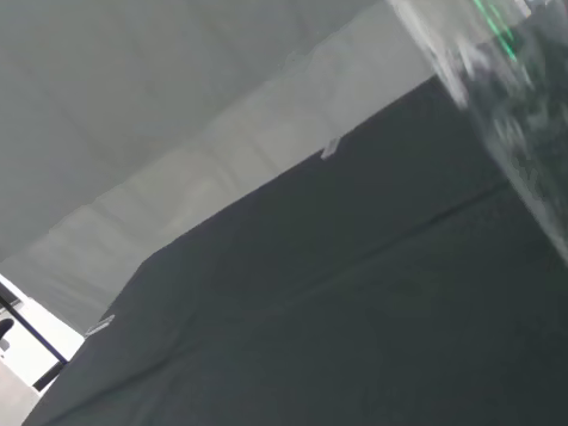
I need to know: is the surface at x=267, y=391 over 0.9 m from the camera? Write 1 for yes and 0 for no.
0
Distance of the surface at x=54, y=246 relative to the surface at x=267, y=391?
Roughly 1.79 m
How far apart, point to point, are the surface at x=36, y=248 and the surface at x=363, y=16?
Roughly 1.18 m
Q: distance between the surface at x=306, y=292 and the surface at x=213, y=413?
Roughly 0.12 m
